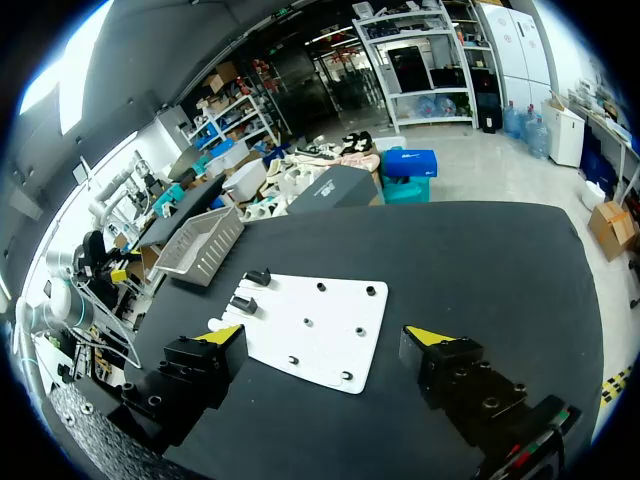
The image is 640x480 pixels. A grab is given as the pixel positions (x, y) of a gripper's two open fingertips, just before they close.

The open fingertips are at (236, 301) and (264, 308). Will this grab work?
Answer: Yes

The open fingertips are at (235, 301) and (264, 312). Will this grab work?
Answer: Yes

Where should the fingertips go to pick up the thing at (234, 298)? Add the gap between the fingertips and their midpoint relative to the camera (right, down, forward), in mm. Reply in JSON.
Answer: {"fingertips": [[244, 320], [253, 295]], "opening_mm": 50, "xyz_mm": [-135, 102, 352]}

